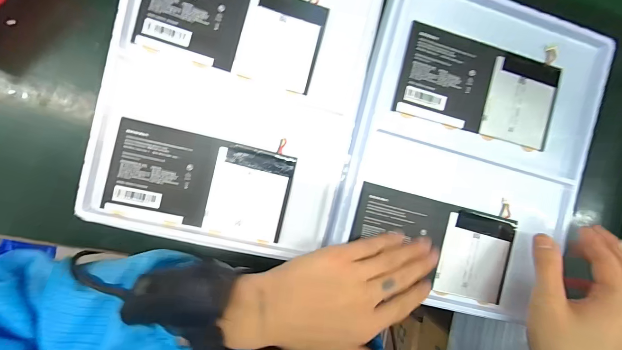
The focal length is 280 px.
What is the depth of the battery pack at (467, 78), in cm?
28.7
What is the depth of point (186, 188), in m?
0.274
